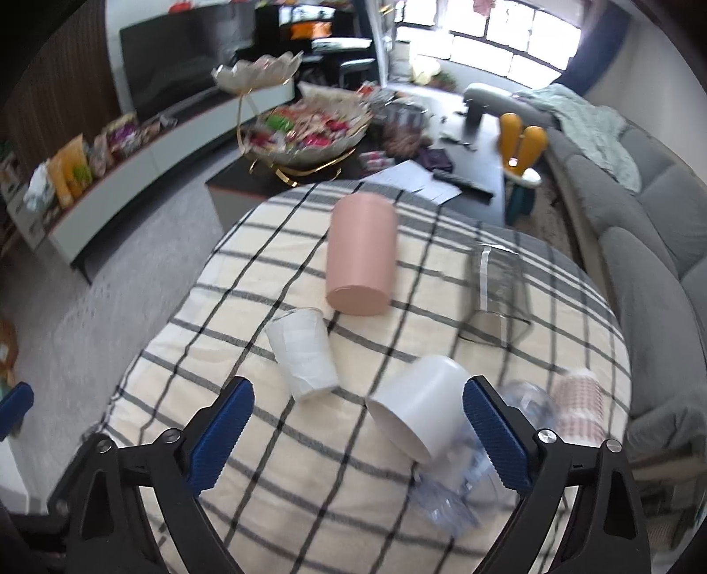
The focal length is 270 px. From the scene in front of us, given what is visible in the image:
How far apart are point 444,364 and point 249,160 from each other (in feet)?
2.258

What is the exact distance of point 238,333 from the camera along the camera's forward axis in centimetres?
24.7

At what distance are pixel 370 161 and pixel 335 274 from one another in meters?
0.462

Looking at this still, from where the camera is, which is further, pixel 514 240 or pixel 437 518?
pixel 514 240

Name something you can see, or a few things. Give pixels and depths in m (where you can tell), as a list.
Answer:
- patterned paper cup (577, 400): 0.170 m
- pink cup (360, 256): 0.229 m
- clear plastic cup (464, 486)
- clear glass (497, 287)
- grey sofa (641, 230)
- checked tablecloth (265, 442): 0.196 m

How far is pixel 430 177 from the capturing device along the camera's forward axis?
567mm

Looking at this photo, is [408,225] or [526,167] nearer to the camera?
[408,225]

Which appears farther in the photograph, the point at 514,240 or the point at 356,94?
the point at 356,94

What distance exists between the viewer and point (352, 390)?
0.226m

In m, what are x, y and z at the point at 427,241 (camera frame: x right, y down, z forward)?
(0.087, -0.079, 0.325)

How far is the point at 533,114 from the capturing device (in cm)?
137.7

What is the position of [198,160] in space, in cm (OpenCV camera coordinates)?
(-106.0, -96.0, 139.8)

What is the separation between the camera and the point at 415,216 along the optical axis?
13.83 inches

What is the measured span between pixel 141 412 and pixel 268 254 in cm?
23.0

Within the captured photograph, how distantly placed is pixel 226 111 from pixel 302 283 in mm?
1659

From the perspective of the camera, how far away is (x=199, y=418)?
0.235ft

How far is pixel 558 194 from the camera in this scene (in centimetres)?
130.4

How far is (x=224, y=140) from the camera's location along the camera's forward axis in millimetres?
1344
